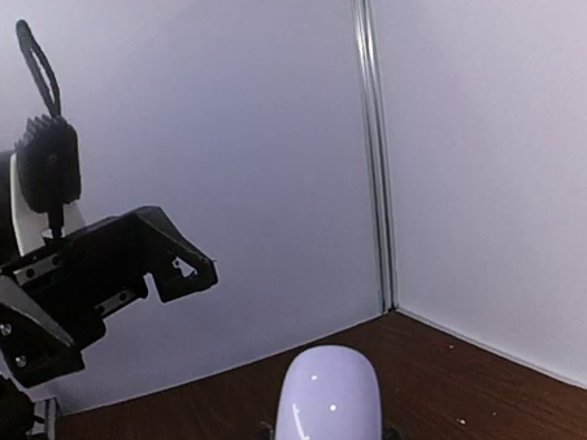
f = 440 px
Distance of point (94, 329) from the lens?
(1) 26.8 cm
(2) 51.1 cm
(1) 26.8 cm
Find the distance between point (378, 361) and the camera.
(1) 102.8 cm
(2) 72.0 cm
(2) 72.0 cm
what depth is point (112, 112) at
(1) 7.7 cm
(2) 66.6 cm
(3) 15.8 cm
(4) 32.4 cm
(2) 66.6 cm
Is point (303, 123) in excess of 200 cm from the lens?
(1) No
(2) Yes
(1) No
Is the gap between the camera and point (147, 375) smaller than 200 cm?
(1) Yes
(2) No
(1) Yes
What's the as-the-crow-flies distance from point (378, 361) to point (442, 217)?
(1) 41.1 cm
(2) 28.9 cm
(2) 28.9 cm
